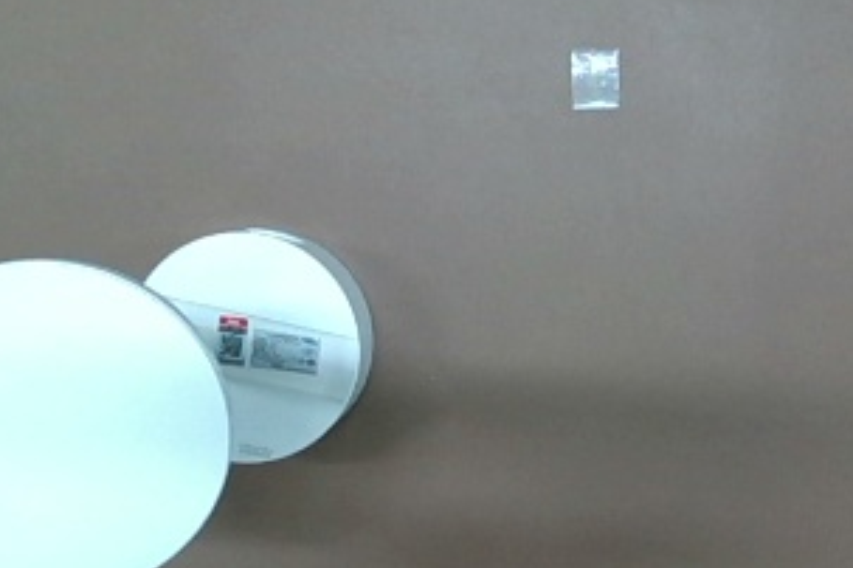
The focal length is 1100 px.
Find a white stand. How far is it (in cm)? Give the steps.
Pixel: (274, 305)
Endpoints: (228, 233), (324, 430)
Size in the image = sqrt((324 - 228)**2 + (430 - 233)**2) = 219 px
True size ~ 10.8 cm
Distance = focal length * true size / size in the image = 1100 * 10.8 / 219 = 54.2 cm
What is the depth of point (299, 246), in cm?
54.4
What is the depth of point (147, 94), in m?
0.56
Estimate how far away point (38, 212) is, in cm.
56.8
